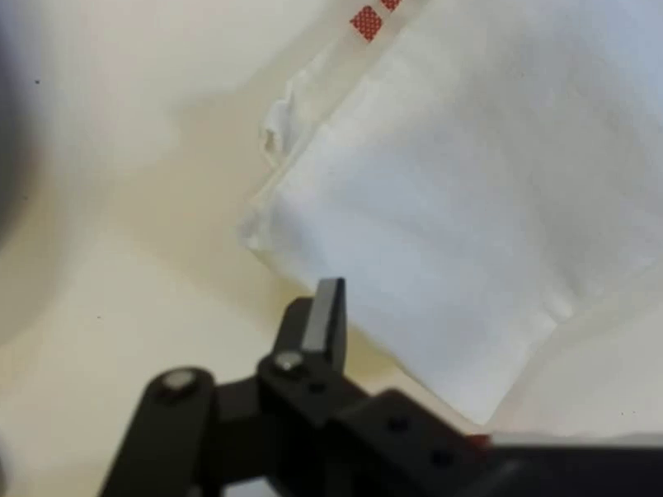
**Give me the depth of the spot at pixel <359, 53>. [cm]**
around 23.7 centimeters

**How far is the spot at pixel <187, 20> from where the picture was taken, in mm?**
around 261 millimeters

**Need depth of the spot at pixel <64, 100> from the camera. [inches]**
around 11.2 inches

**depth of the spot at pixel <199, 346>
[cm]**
around 33.3 centimeters

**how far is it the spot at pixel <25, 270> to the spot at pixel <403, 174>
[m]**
around 0.205 meters

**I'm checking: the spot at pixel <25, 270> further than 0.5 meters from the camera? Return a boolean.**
false

